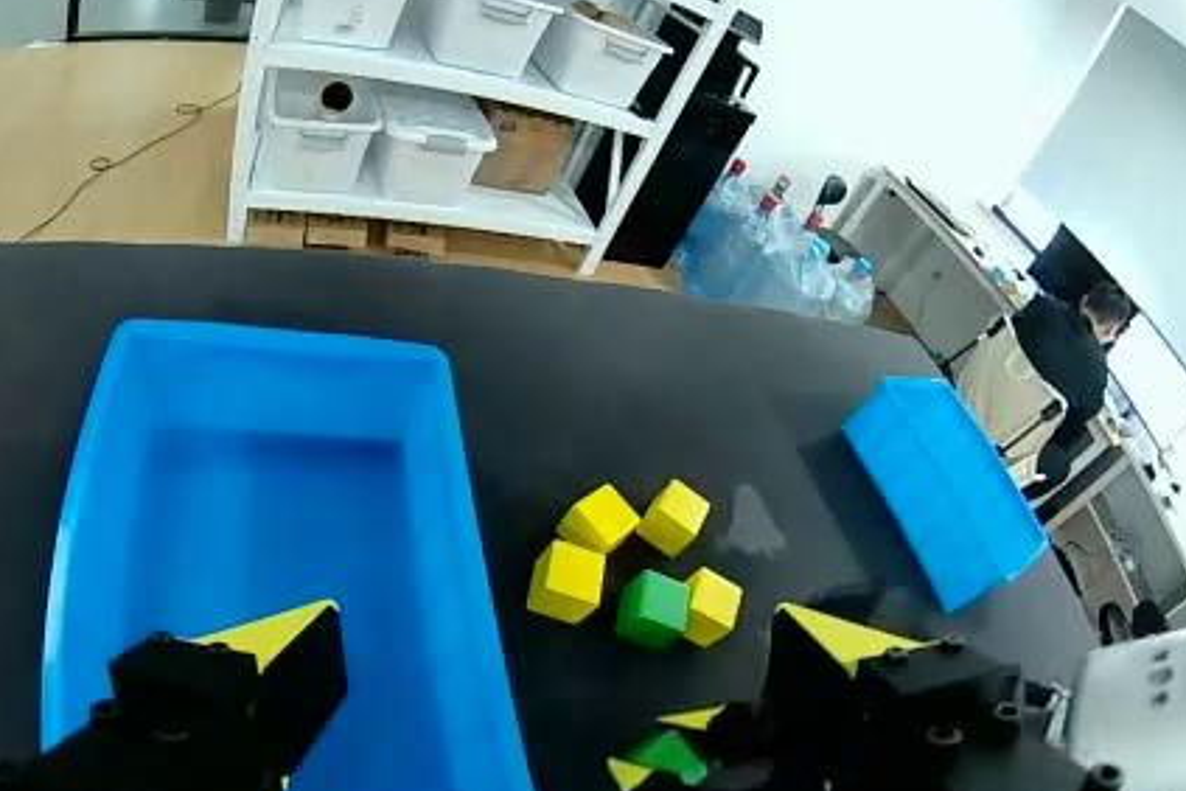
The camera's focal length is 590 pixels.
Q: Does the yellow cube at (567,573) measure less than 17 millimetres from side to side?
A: No
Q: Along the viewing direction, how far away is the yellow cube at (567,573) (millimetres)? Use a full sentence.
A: Seen from the camera, the yellow cube at (567,573) lies at a depth of 290 millimetres.
